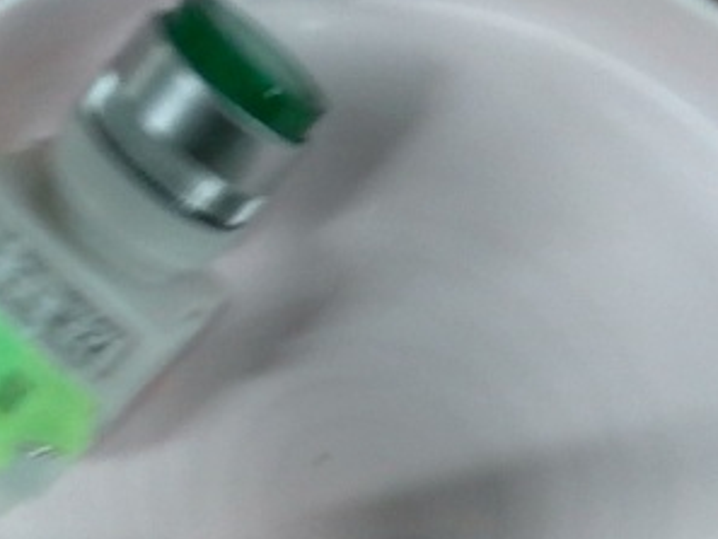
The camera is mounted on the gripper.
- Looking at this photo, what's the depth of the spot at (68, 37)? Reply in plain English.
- Looking through the camera, the spot at (68, 37) is about 13.5 cm away.
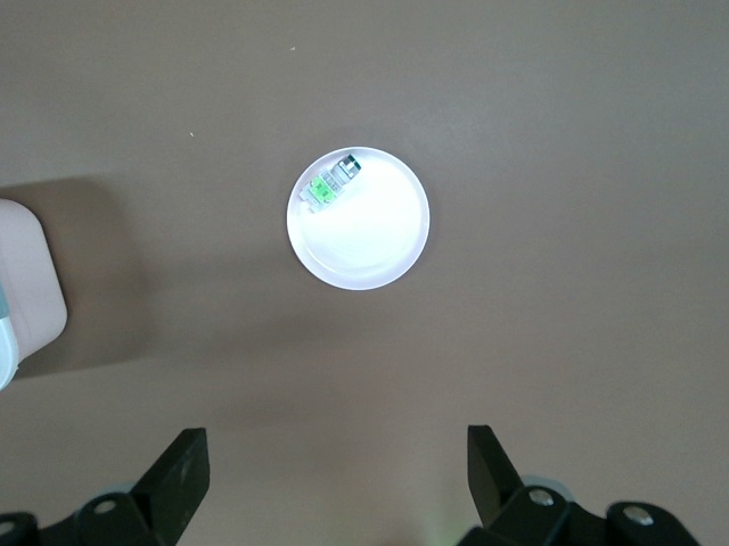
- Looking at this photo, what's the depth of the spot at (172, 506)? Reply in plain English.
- Looking through the camera, the spot at (172, 506) is about 12.2 cm away.
